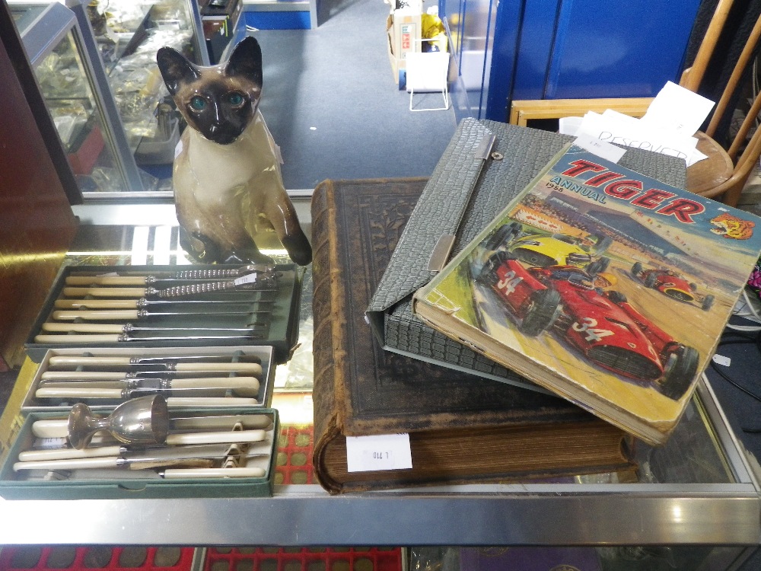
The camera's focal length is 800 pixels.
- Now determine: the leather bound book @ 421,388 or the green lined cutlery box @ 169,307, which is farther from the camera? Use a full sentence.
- Seen from the camera, of the leather bound book @ 421,388 and the green lined cutlery box @ 169,307 the further one is the green lined cutlery box.
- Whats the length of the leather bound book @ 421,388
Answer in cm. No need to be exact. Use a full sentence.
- The real-world length of the leather bound book @ 421,388 comes to approximately 29 centimeters.
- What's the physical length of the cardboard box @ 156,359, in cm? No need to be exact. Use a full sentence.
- The object referred to as the cardboard box @ 156,359 is roughly 22 centimeters long.
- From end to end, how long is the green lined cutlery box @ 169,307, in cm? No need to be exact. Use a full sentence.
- Measured along its longest side, the green lined cutlery box @ 169,307 is about 26 centimeters.
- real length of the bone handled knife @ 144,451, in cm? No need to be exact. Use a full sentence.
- The actual length of the bone handled knife @ 144,451 is close to 21 centimeters.
